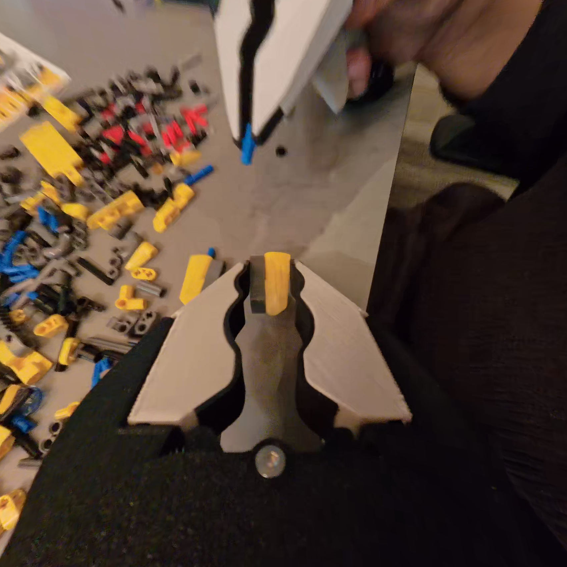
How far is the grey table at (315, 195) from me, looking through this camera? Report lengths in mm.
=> 198 millimeters
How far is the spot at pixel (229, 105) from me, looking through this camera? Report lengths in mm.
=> 117 millimeters
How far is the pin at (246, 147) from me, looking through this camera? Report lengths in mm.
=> 114 millimeters
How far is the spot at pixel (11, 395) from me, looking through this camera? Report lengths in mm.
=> 139 millimeters
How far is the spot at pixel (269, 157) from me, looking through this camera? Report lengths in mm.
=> 210 millimeters
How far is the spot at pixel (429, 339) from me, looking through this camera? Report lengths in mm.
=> 216 millimeters
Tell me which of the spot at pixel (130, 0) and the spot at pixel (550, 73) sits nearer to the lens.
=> The spot at pixel (550, 73)
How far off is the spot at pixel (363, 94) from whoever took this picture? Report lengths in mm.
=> 215 millimeters
